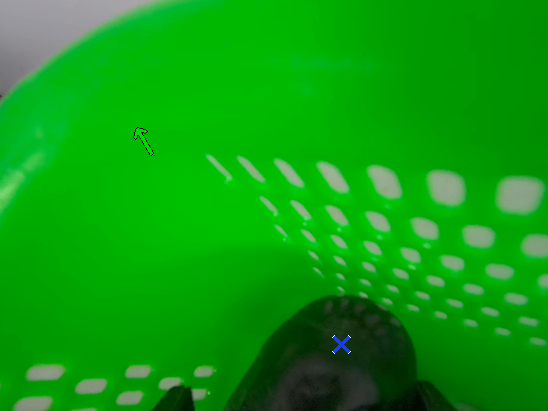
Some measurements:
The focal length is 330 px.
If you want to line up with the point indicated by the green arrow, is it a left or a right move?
left
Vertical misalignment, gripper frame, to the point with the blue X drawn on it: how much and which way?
2cm up
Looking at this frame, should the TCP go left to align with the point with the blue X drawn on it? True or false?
false
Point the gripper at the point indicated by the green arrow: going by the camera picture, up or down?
up
